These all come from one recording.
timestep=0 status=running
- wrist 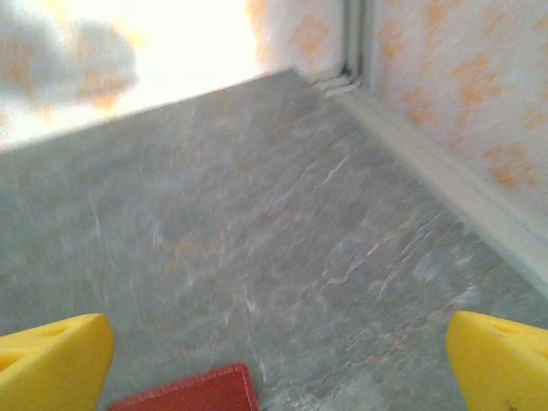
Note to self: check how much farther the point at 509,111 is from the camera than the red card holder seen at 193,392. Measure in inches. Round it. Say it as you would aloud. five inches
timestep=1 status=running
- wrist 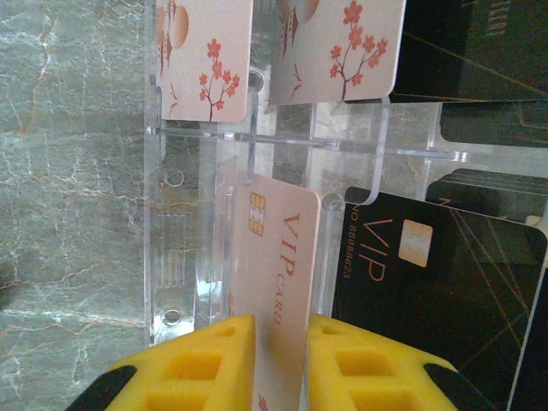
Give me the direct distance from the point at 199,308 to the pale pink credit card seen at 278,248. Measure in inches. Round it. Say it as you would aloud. three inches
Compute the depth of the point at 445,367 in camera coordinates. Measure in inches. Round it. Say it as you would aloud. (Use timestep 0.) seven inches
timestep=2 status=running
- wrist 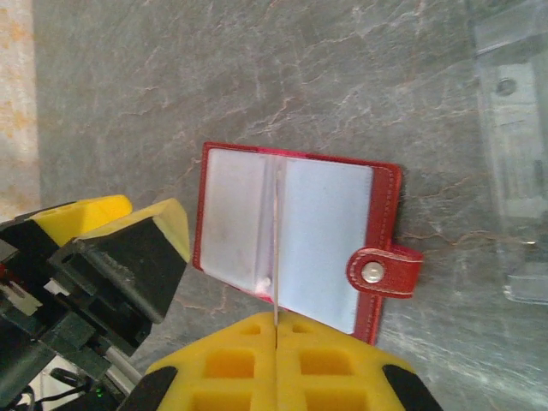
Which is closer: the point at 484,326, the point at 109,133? the point at 484,326
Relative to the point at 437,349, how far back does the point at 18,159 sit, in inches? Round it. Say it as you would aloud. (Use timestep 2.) sixteen inches
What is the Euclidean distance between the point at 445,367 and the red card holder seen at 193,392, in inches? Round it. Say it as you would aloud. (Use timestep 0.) five inches
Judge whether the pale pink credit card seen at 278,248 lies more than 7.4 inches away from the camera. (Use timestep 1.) no
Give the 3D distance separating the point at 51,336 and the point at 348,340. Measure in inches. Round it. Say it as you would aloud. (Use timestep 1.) five inches
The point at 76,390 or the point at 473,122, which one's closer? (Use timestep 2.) the point at 473,122
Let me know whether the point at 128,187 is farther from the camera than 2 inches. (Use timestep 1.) yes
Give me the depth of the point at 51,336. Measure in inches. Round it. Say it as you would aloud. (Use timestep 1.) five inches
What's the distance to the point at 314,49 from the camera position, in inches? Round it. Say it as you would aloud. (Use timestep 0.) nineteen inches
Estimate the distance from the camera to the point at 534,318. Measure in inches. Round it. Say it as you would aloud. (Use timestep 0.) eight inches
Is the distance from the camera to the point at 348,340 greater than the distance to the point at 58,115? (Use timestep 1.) no
